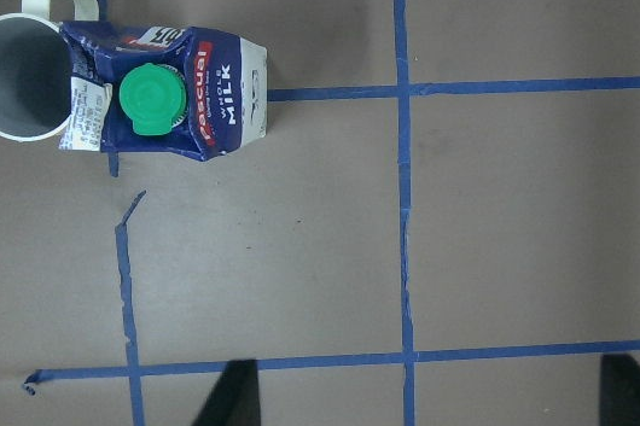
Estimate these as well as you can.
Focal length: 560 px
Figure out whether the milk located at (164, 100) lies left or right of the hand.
Left.
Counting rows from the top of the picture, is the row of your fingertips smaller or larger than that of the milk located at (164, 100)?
Larger.
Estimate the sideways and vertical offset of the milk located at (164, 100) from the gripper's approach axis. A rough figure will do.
Left by 12 cm; up by 8 cm.
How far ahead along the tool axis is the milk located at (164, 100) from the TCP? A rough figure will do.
13 cm.
